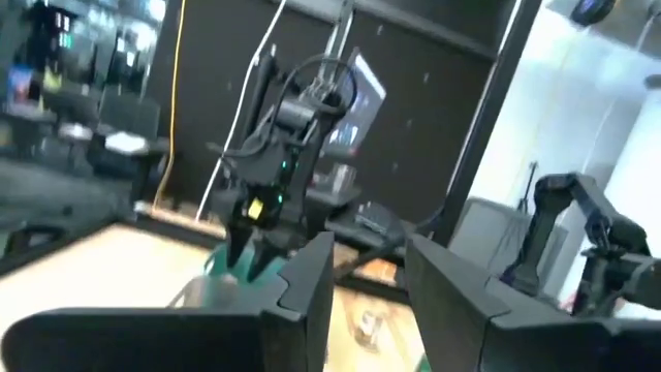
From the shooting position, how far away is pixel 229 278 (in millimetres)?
533

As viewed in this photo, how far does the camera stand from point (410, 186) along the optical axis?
2828mm

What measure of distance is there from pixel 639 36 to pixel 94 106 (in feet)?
14.83

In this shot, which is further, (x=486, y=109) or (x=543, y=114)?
(x=543, y=114)

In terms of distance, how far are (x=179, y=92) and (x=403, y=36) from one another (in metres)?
1.77

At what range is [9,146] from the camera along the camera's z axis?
2872 mm

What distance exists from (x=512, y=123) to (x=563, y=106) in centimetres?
48.3

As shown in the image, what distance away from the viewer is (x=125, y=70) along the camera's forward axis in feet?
9.85

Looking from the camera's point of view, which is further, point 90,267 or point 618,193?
point 618,193

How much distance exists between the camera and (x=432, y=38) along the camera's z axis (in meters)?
2.62

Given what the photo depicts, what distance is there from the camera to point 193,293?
0.47 meters

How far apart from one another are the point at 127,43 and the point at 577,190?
3.51m

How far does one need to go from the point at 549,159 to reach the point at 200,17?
3325 millimetres

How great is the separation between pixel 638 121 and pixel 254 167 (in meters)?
4.04

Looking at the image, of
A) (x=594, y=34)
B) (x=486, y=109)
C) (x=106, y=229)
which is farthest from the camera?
(x=594, y=34)

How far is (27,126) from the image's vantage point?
182.3cm

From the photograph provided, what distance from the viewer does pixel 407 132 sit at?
2.75 meters

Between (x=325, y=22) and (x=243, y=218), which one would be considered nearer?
(x=243, y=218)

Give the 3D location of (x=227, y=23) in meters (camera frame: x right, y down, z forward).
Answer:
(-0.760, -1.197, 2.387)

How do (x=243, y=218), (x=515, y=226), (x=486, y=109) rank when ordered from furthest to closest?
(x=515, y=226), (x=486, y=109), (x=243, y=218)

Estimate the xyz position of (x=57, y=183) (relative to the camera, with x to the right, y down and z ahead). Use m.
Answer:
(-2.379, -0.056, 2.848)

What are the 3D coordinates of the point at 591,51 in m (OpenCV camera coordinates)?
(2.393, -1.288, 3.071)

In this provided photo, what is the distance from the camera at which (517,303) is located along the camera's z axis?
0.201 ft
